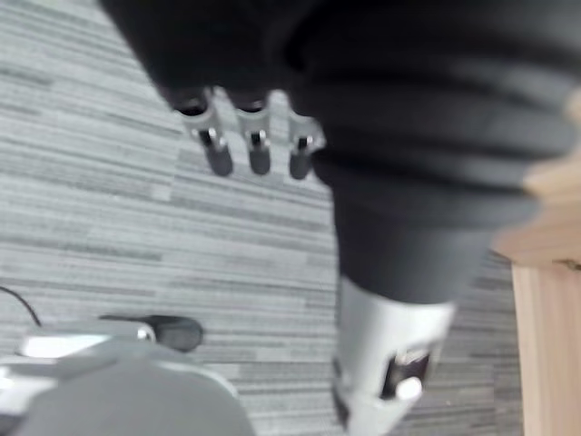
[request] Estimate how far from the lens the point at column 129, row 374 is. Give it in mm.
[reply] Approximately 142 mm.
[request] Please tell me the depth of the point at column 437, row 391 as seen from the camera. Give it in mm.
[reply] I'd estimate 720 mm.
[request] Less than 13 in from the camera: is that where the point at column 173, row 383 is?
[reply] yep
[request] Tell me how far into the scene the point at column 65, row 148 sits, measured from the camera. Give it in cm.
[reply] Estimated at 51.7 cm.
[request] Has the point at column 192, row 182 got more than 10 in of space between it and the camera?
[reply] yep
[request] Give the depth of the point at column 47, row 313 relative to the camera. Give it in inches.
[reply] It's 18.1 in away.
